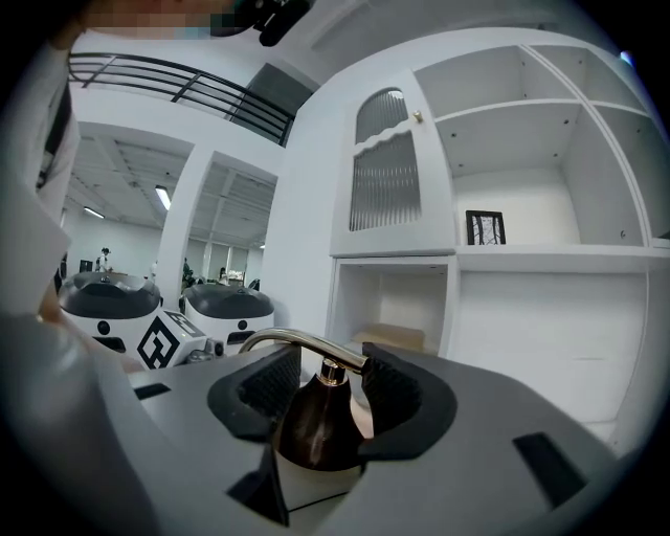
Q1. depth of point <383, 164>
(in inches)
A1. 13.6 inches

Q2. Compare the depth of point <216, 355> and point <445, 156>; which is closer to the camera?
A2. point <216, 355>

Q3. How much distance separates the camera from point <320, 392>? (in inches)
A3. 3.4 inches

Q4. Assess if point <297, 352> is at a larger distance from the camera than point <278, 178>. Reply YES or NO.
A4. NO

